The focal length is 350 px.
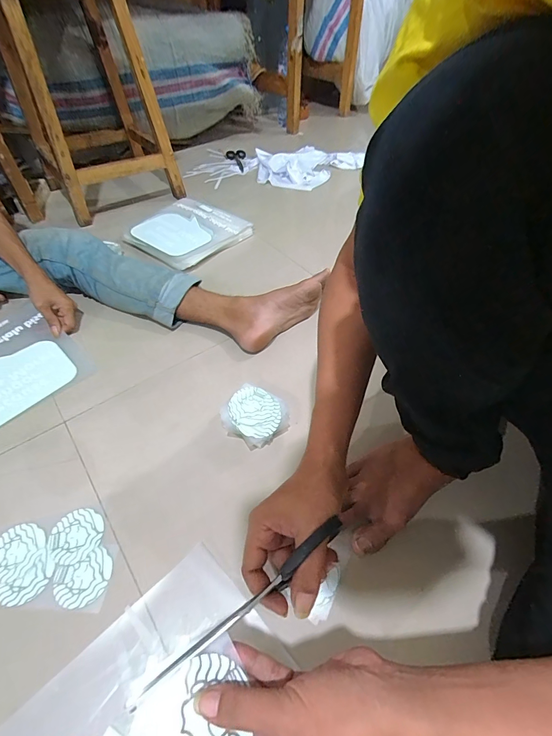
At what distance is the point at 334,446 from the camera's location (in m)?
0.363

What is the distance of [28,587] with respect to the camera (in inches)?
16.81

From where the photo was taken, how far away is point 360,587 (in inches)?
16.96

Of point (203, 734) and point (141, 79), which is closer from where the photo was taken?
point (203, 734)

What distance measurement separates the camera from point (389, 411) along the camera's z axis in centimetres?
59.5

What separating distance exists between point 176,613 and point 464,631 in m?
0.332

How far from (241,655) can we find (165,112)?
1441 mm

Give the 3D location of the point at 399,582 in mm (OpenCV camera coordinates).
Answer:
(152, 264, 434)

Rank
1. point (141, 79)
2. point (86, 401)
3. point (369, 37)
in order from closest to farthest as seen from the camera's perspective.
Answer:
1. point (86, 401)
2. point (141, 79)
3. point (369, 37)

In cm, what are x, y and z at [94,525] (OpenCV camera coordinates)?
(-24.5, 21.2, 47.5)

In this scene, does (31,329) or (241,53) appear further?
(241,53)

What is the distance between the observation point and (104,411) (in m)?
0.590

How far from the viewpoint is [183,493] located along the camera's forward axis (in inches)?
19.95

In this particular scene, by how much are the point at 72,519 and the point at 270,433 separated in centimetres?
29.5

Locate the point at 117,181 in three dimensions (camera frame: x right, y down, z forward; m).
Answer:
(-0.451, -0.532, 1.002)

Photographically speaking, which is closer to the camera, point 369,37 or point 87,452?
point 87,452

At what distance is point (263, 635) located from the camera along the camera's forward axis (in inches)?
15.80

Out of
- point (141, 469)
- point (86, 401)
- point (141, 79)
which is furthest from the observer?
point (141, 79)

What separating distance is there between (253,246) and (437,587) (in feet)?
2.724

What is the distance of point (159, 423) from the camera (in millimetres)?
572

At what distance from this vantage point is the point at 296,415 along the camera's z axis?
0.589 m

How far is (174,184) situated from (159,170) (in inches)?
2.16

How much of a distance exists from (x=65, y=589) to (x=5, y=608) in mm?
65
